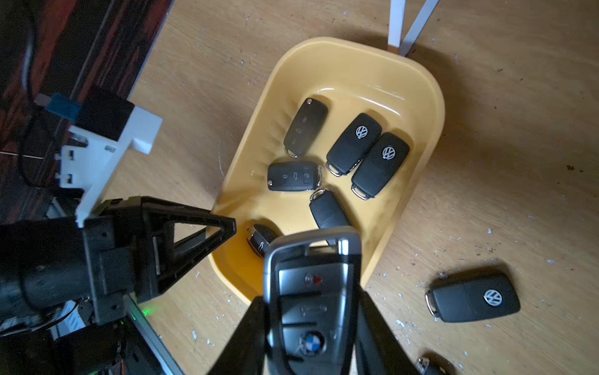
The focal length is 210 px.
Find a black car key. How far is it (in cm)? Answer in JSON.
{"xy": [356, 139], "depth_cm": 22.7}
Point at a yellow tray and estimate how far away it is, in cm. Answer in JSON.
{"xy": [356, 77], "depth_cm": 22.4}
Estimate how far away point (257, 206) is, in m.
0.268
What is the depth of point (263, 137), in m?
0.236
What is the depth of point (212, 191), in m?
0.311
